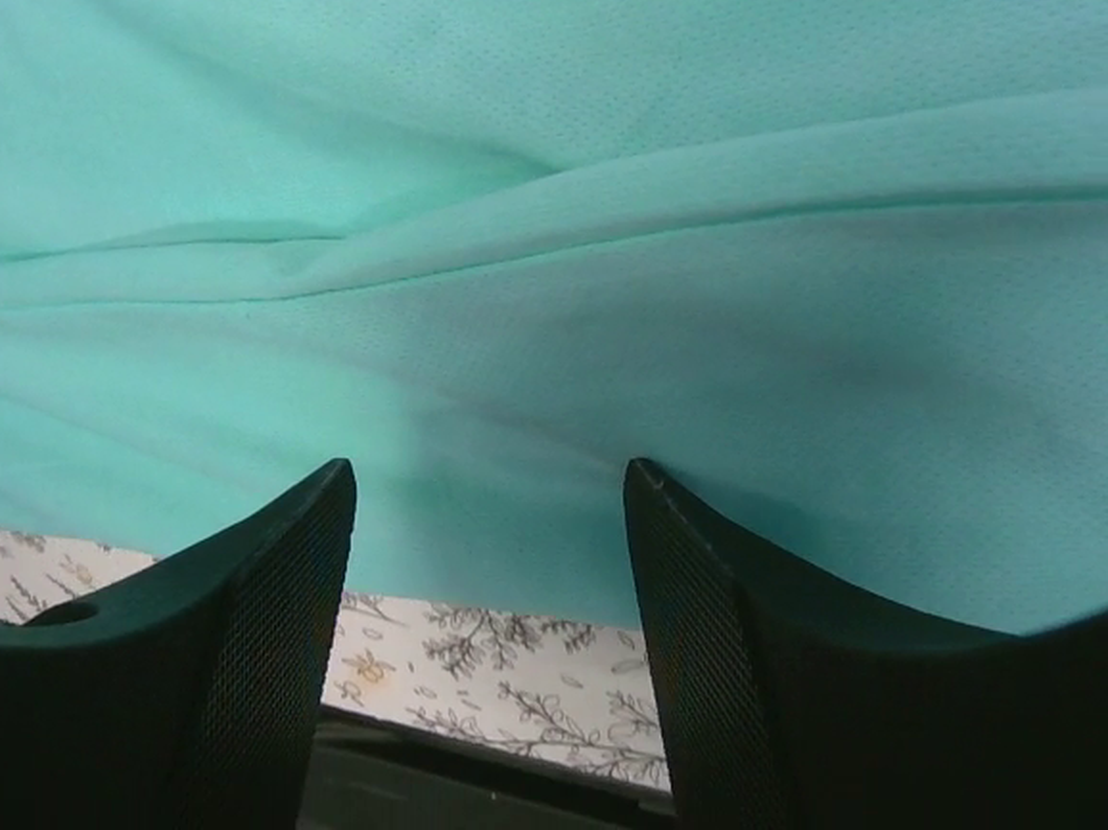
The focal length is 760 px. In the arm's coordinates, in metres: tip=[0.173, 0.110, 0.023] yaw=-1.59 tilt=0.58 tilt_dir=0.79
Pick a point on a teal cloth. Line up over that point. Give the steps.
Teal cloth: at (484, 206)
Spot straight below the gripper: (510, 449)
Offset right in the image ≈ -0.004 m
Offset up in the image ≈ 0.052 m
Image right, in the arm's axes = (cos(yaw), sin(yaw)) = (cos(-1.59), sin(-1.59)) = (-0.019, -1.000)
Image up, in the arm's axes = (-sin(yaw), cos(yaw)) = (1.000, -0.019)
Move = offset right × image right + offset up × image up = -0.004 × (-0.019, -1.000) + 0.052 × (1.000, -0.019) = (0.052, 0.003) m
Target = tip + move = (0.173, 0.110) + (0.052, 0.003) = (0.225, 0.113) m
Length of the move = √(0.052² + 0.003²) = 0.052 m
Lined up before moving (within 0.02 m)? 0.052 ≥ 0.02, so no
